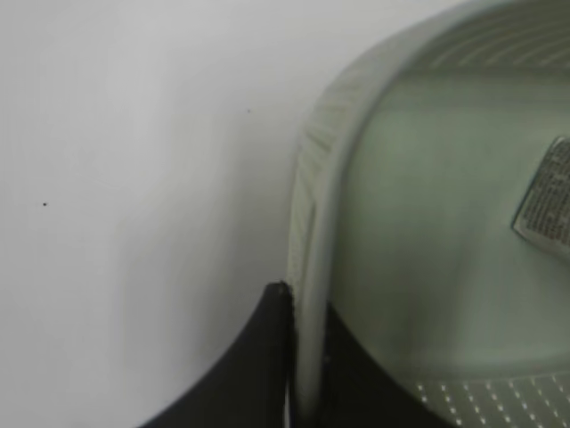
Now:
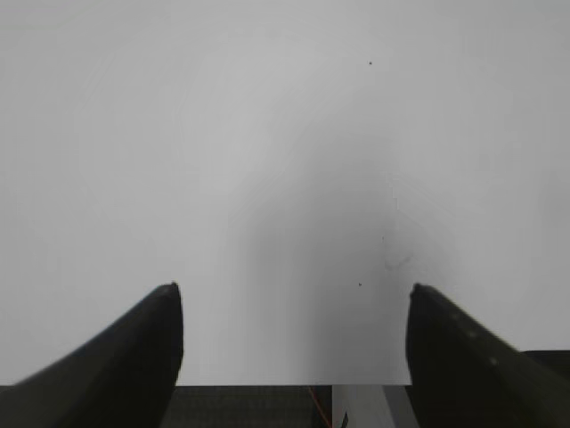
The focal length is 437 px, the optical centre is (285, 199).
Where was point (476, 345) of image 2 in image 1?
on the gripper
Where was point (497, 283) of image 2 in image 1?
out of view
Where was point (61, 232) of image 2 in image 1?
out of view
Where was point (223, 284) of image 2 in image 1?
out of view
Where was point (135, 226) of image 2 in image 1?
out of view
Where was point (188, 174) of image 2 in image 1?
out of view
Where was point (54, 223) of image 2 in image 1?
out of view
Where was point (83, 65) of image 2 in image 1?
out of view
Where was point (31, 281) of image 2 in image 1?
out of view
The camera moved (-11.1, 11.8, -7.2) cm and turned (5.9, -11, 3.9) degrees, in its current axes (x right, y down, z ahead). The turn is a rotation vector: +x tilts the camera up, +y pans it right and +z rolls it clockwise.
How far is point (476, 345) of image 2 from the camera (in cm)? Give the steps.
Same point in image 1: it moves with the camera, so can't triangulate
Depth ≈ 8.6 cm
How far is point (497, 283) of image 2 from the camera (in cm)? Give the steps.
Same point in image 1: out of view, so can't triangulate
Depth ≈ 29.0 cm
